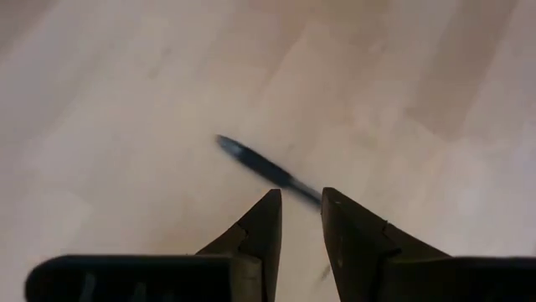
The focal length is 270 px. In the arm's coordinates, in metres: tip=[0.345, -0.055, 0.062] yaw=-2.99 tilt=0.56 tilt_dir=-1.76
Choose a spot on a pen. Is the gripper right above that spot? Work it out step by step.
Pen: pixel (266, 170)
Where the gripper would land: (264, 201)
Offset right in the picture ≈ 0.000 m
Offset up in the picture ≈ 0.020 m
Picture right, in the arm's axes = (cos(yaw), sin(yaw)) = (cos(-2.99), sin(-2.99)) = (-0.989, -0.151)
Picture up, in the arm's axes = (-sin(yaw), cos(yaw)) = (0.151, -0.989)
Move = offset right × picture right + offset up × picture up = 0.000 × (-0.989, -0.151) + 0.020 × (0.151, -0.989) = (0.003, -0.020) m
Goal = tip + move = (0.345, -0.055) + (0.003, -0.020) = (0.348, -0.075) m
Distance to move = √(0.003² + (-0.020)²) = 0.02022 m
Lined up (within 0.02 m)? 0.02022 ≥ 0.02, so no
